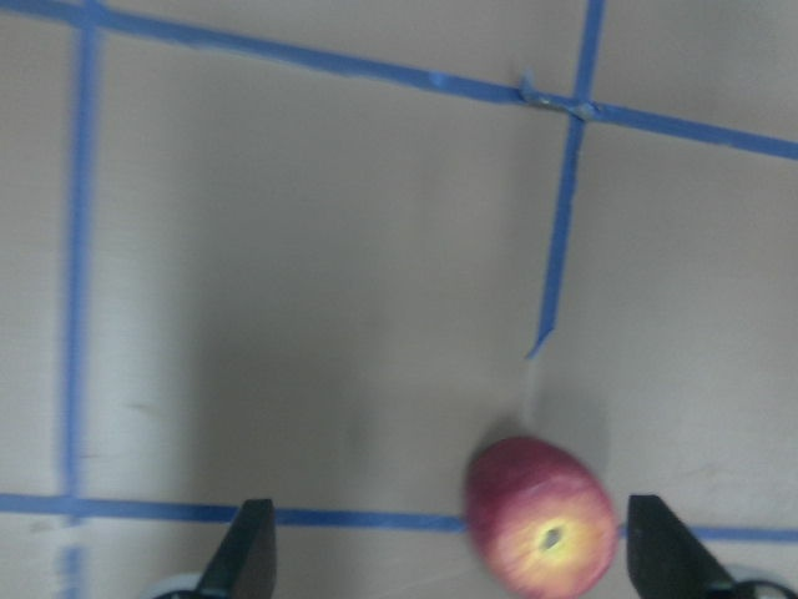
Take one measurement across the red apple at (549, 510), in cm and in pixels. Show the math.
Real size: about 6.8 cm
Endpoints: (481, 556), (596, 479)
Size in pixels = sqrt((596 - 481)^2 + (556 - 479)^2) = 138 px
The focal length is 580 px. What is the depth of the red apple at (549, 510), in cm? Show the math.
Distance from the camera = focal length * real size / size in pixels = 580 * 6.8 / 138 = 28.6 cm
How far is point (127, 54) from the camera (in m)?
0.275
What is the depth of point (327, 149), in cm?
29.5
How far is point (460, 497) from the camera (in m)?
0.328
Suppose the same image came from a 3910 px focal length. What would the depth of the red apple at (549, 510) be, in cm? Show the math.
Distance from the camera = focal length * real size / size in pixels = 3910 * 6.8 / 138 = 192.7 cm
